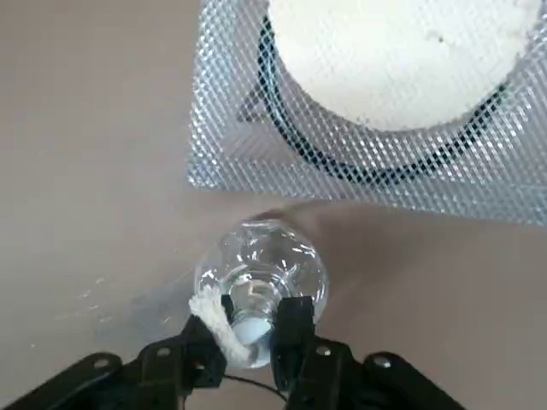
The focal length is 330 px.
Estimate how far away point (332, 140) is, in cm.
11.1
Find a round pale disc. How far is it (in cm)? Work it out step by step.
Position in the image: (394, 50)
Edges: (285, 65), (514, 65)
Size in pixels = 514 − 285 = 229 px
Real size ≈ 7.3 cm
Distance = focal length × real size / size in pixels = 330 × 7.3 / 229 = 10.5 cm
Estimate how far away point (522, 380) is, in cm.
25.6
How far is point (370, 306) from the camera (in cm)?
25.2
